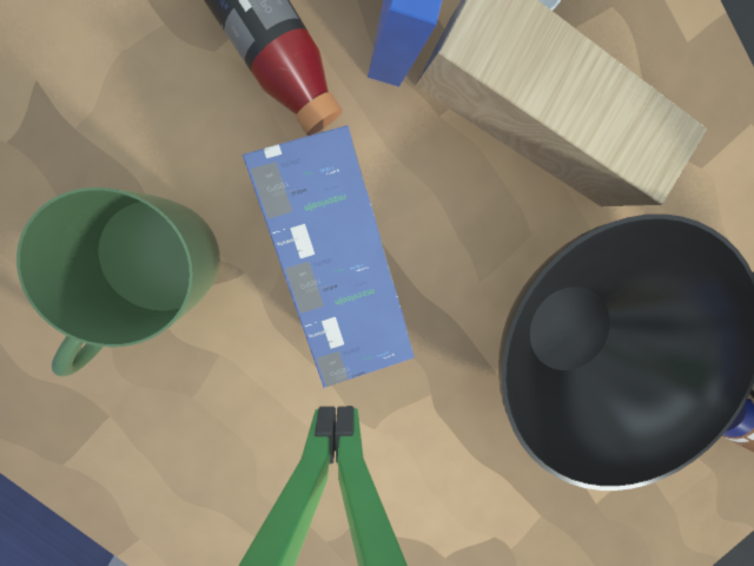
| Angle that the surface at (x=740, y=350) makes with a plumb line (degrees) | 19 |
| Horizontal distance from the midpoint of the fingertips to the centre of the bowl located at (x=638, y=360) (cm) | 21 |
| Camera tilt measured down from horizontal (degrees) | 77 |
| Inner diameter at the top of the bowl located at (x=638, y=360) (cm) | 20 |
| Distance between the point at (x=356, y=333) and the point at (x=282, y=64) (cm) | 17 |
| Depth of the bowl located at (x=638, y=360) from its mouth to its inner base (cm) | 8 |
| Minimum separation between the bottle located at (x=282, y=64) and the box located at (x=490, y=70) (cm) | 6 |
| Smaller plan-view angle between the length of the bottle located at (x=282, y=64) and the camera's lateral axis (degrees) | 57 |
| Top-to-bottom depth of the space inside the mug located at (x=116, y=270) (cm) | 7 |
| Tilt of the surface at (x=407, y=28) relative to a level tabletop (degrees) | 90 |
